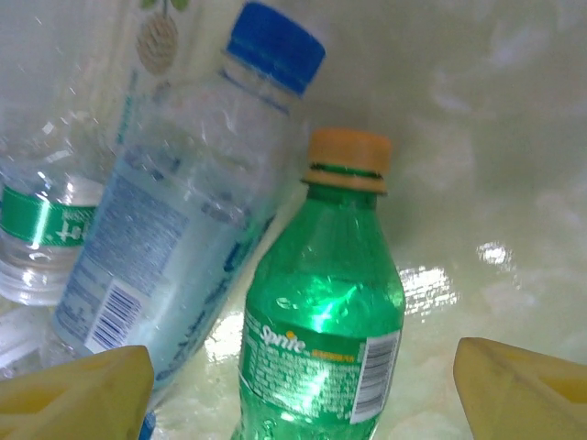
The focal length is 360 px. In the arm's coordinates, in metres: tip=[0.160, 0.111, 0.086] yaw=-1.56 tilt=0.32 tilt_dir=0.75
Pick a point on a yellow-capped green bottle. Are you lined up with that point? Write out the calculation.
Yellow-capped green bottle: at (325, 309)
Spot straight below the gripper: (316, 324)
Offset right in the picture ≈ 0.002 m
Offset up in the picture ≈ 0.004 m
Picture right, in the arm's axes = (cos(yaw), sin(yaw)) = (cos(-1.56), sin(-1.56)) = (0.011, -1.000)
Picture up, in the arm's axes = (-sin(yaw), cos(yaw)) = (1.000, 0.011)
Move = offset right × picture right + offset up × picture up = 0.002 × (0.011, -1.000) + 0.004 × (1.000, 0.011) = (0.004, -0.002) m
Goal = tip + move = (0.160, 0.111) + (0.004, -0.002) = (0.164, 0.109) m
Length of the move = √(0.004² + (-0.002)²) = 0.004 m
Lined up (within 0.02 m)? 0.004 < 0.02, so yes
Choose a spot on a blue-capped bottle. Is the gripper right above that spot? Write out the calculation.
Blue-capped bottle: at (200, 179)
Spot straight below the gripper: (316, 324)
Offset right in the picture ≈ -0.041 m
Offset up in the picture ≈ 0.045 m
Picture right, in the arm's axes = (cos(yaw), sin(yaw)) = (cos(-1.56), sin(-1.56)) = (0.011, -1.000)
Picture up, in the arm's axes = (-sin(yaw), cos(yaw)) = (1.000, 0.011)
Move = offset right × picture right + offset up × picture up = -0.041 × (0.011, -1.000) + 0.045 × (1.000, 0.011) = (0.045, 0.041) m
Goal = tip + move = (0.160, 0.111) + (0.045, 0.041) = (0.205, 0.152) m
Length of the move = √(0.045² + 0.041²) = 0.061 m
Lined up (within 0.02 m)? 0.061 ≥ 0.02, so no
